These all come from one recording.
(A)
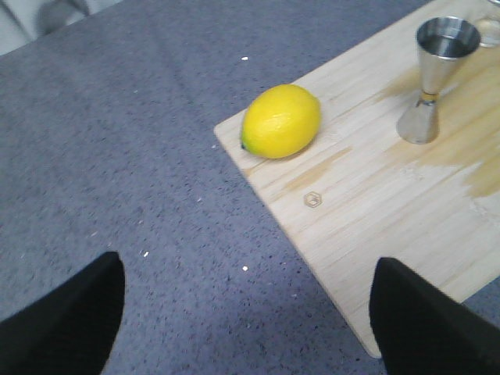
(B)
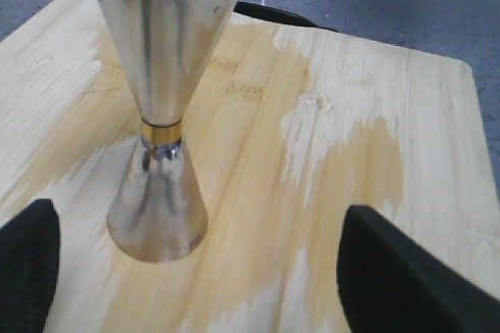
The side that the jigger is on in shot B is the left.
